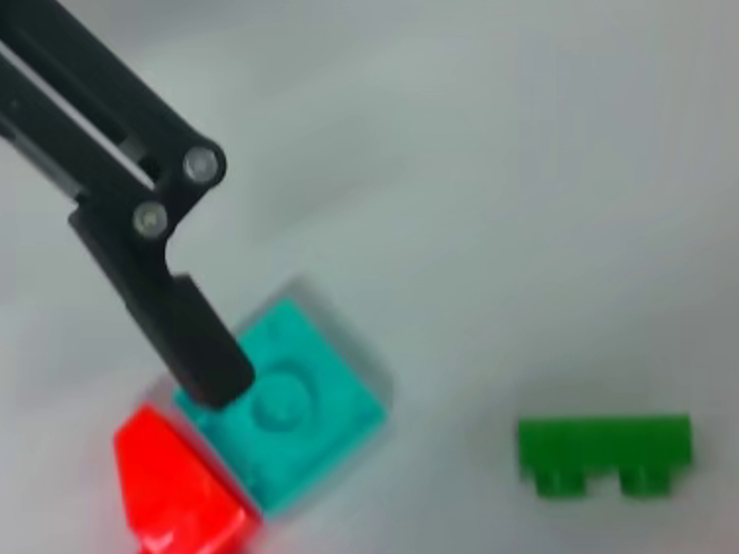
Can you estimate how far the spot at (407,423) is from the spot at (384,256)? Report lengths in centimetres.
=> 3.6 cm
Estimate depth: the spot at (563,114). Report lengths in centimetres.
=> 26.1 cm
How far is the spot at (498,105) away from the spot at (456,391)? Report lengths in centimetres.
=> 6.4 cm
